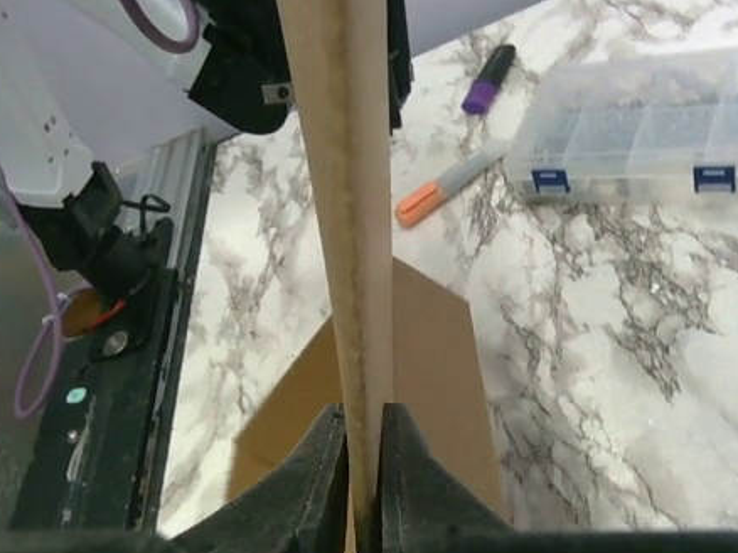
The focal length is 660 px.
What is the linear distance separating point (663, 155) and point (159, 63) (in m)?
0.351

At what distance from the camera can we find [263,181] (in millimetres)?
767

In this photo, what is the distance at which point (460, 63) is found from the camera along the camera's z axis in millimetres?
758

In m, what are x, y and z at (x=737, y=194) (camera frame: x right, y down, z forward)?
(0.266, -0.059, 0.467)

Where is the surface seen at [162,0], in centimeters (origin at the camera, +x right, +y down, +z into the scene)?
(-12.7, -16.9, 42.4)

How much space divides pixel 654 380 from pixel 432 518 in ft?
1.205

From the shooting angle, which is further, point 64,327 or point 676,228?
point 64,327

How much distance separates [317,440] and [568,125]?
0.480 meters

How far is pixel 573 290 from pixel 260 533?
43.3cm

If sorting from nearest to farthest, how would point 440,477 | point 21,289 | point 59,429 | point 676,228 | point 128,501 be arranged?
point 440,477
point 676,228
point 128,501
point 59,429
point 21,289

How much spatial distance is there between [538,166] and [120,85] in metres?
0.605

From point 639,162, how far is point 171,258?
19.34 inches

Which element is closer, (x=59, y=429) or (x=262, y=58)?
(x=262, y=58)

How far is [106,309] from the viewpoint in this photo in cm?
70.0

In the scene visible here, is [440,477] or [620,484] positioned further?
[620,484]

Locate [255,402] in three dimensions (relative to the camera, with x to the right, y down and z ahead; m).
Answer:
(-0.092, 0.102, 0.536)

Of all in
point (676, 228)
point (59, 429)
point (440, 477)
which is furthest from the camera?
point (59, 429)

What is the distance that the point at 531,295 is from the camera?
489 mm

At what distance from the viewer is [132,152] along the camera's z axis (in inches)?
37.51

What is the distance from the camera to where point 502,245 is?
537 mm

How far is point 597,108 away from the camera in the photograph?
0.532 metres

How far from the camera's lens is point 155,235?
30.07 inches

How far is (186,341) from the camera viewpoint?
0.629 metres
